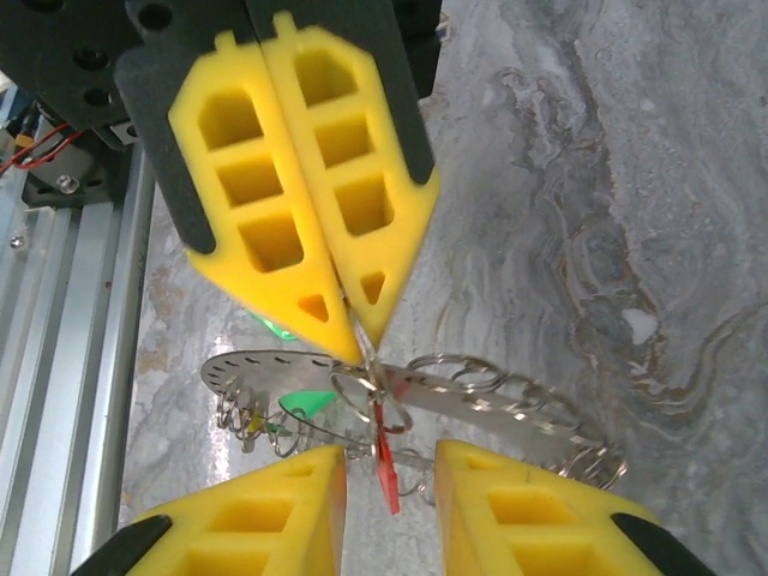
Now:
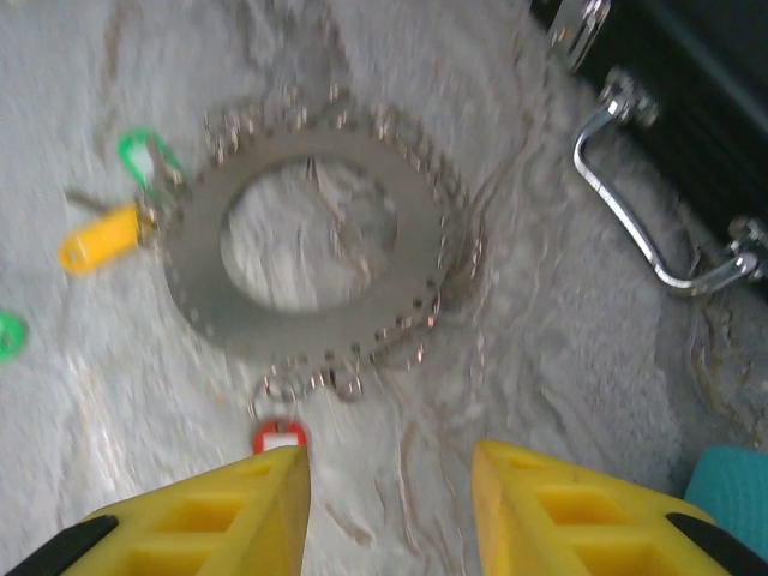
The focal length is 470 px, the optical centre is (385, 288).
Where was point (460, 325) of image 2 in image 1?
[674, 445]
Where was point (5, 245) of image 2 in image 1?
hidden
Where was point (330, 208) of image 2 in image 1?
[573, 302]
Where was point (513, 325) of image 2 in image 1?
[728, 464]
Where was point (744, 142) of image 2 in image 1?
out of view
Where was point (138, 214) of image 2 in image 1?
hidden
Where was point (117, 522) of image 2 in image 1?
on the gripper
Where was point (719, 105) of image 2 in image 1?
out of view
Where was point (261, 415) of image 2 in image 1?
hidden
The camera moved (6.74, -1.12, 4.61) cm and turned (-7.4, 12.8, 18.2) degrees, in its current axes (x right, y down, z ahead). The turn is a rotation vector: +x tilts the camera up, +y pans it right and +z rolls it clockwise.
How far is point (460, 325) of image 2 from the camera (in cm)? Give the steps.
In image 1: (674, 445)
Lens distortion: small
With the camera's turn undone = (674, 445) rotated by (7.4, -12.8, -18.2) degrees = (562, 298)
Disparity in x = 562 - 460 = 102 px
Pixels from centre = 562 - 385 = 177 px
Depth = (focal length * move right - pixels from centre * move ahead) / disparity = (470 * 6.74 - 177 * 4.61) / 102 = (3167.8 - 815.97) / 102 = 2351.83 / 102 = 23.1 cm
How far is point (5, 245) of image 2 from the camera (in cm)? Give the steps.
In image 1: hidden, so can't triangulate
Estimated depth ~ 23.1 cm
